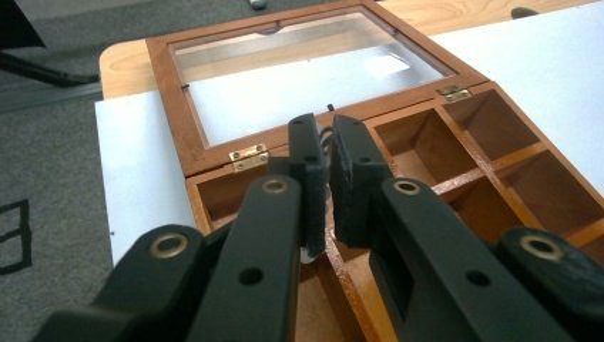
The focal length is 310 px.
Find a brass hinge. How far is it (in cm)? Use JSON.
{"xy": [250, 157], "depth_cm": 20.2}
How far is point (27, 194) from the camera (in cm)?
87.3
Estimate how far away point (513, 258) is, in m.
0.061
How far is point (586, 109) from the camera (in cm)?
32.7
